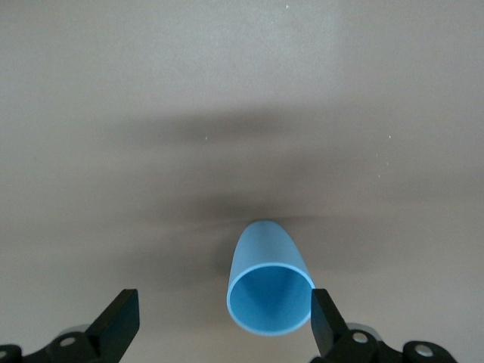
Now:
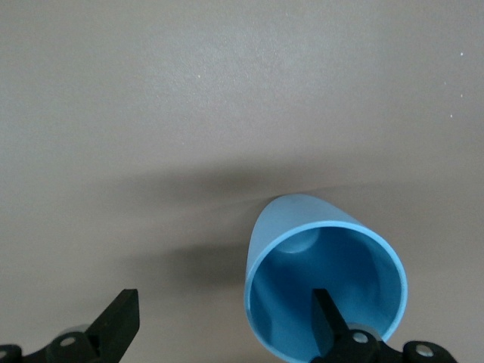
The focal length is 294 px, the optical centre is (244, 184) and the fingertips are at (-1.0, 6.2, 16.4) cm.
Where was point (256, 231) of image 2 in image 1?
[237, 254]
